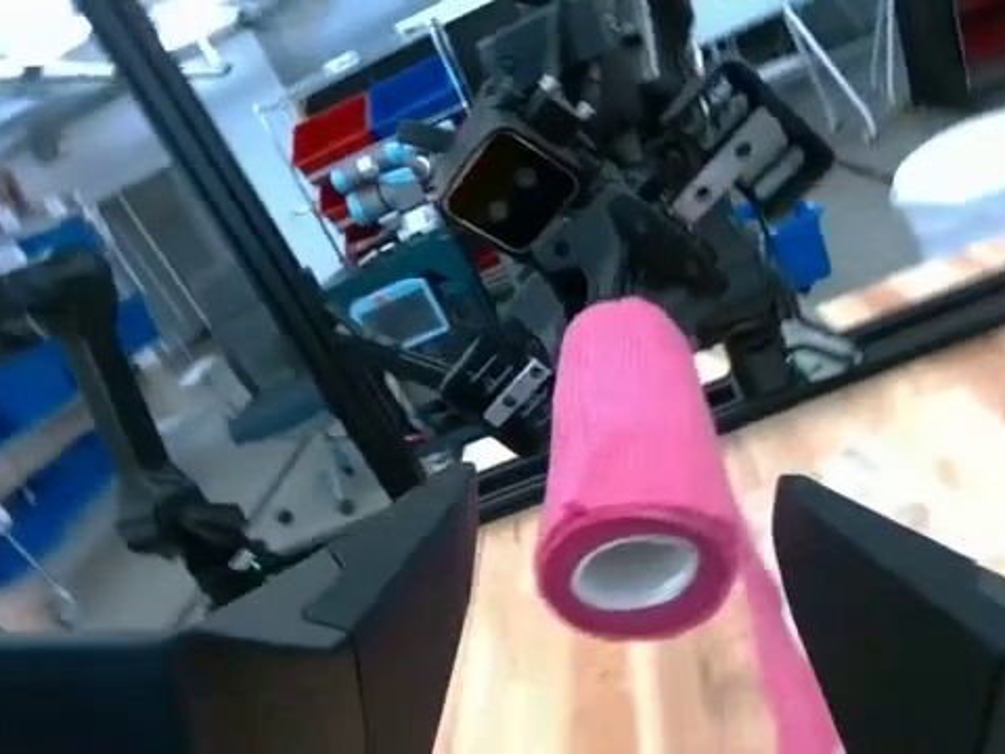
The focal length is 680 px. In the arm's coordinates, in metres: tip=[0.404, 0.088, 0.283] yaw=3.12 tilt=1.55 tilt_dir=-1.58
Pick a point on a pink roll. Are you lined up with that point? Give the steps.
Pink roll: pixel (643, 553)
Spot straight below the gripper: (644, 516)
Offset right in the image ≈ -0.005 m
Offset up in the image ≈ 0.010 m, ignoring height (the point only appears below the landing spot because of the viewpoint)
Image right, in the arm's axes = (cos(yaw), sin(yaw)) = (cos(3.12), sin(3.12)) = (-1.000, 0.022)
Image up, in the arm's axes = (-sin(yaw), cos(yaw)) = (-0.022, -1.000)
Move = offset right × image right + offset up × image up = -0.005 × (-1.000, 0.022) + 0.010 × (-0.022, -1.000) = (0.005, -0.010) m
Goal = tip + move = (0.404, 0.088) + (0.005, -0.010) = (0.409, 0.078) m
Length of the move = √(0.005² + (-0.010)²) = 0.011 m
Lined up (within 0.02 m)? 0.011 < 0.02, so yes
